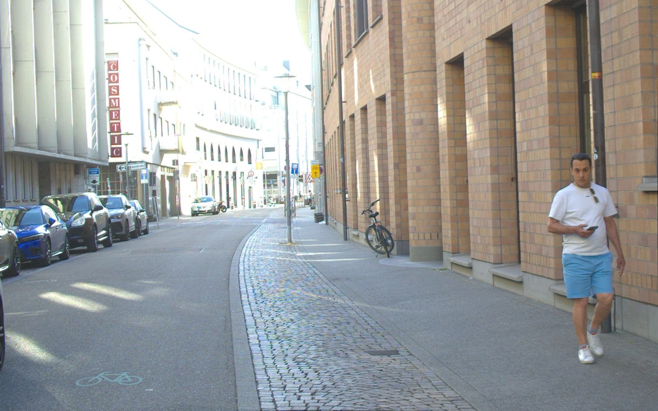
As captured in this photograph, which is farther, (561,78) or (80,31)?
(80,31)

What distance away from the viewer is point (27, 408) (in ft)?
27.7

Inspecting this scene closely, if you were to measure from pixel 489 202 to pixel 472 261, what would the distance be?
157 centimetres

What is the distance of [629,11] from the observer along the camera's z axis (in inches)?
432

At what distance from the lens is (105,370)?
1006 cm

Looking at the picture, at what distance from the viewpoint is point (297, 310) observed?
14.8 meters

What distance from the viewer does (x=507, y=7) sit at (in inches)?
615

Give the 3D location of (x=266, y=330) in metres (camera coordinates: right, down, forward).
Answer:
(-0.66, 1.42, 12.93)

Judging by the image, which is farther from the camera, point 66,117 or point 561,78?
point 66,117

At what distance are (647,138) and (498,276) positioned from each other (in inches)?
253

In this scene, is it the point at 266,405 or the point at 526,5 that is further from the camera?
the point at 526,5

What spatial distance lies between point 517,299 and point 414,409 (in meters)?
6.66

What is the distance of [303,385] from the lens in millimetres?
9418

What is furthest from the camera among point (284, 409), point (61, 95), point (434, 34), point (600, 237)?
point (61, 95)

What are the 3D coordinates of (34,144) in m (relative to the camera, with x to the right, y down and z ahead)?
(-9.72, -1.90, 39.10)

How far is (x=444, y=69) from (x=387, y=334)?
10.2 meters

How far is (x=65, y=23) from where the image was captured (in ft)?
155

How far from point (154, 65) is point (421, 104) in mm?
49057

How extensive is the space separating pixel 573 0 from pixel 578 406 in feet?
20.0

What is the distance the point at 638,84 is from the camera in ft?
35.3

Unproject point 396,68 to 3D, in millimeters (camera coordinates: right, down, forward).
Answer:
(1489, -2819, 25077)

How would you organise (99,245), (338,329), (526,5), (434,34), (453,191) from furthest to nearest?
(99,245) → (434,34) → (453,191) → (526,5) → (338,329)

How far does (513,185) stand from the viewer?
1642 centimetres
